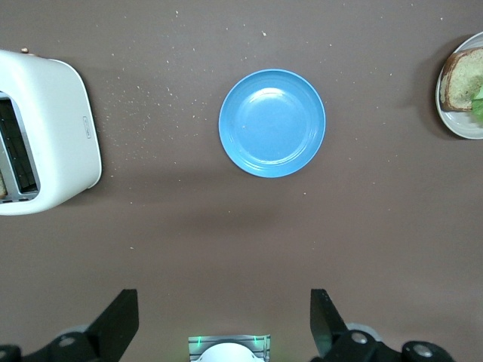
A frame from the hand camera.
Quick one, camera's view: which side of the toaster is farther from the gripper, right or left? left
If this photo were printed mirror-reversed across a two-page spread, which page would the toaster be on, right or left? right
